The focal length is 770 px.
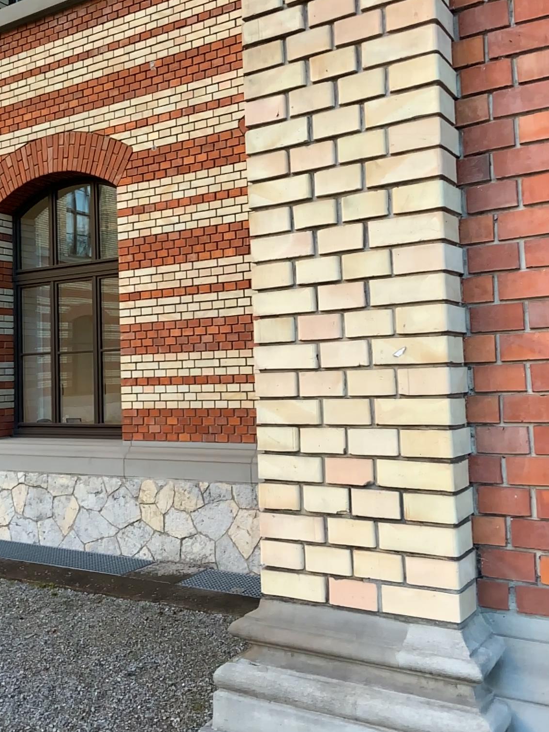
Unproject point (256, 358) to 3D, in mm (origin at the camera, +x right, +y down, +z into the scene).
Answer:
(-47, -18, 1973)

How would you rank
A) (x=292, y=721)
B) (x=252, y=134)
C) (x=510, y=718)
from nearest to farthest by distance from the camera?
(x=510, y=718) < (x=292, y=721) < (x=252, y=134)

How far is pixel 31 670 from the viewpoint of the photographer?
4.24m

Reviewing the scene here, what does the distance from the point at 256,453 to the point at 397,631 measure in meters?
0.53

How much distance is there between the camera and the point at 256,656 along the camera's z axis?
1909mm

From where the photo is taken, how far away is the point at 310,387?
187 centimetres

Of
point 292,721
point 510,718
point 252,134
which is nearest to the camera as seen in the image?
point 510,718

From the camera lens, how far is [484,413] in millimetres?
1789

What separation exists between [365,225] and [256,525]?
2.63 feet

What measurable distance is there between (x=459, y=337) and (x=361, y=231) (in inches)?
13.1

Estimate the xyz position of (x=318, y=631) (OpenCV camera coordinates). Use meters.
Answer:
(0.10, 0.61, 1.82)

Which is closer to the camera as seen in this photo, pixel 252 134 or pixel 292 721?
pixel 292 721

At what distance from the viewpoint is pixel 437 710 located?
1.64 metres

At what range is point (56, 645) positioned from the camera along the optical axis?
180 inches

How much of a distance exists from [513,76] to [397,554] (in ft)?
3.67

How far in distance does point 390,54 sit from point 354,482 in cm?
100

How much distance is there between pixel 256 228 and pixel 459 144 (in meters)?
0.53

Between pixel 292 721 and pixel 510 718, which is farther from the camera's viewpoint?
pixel 292 721

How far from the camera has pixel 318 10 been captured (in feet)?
6.04

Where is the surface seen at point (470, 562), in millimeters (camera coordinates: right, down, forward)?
(446, 446, 1789)

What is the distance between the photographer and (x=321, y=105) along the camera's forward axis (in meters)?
1.84

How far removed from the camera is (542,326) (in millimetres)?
1725

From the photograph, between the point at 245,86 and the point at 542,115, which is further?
the point at 245,86
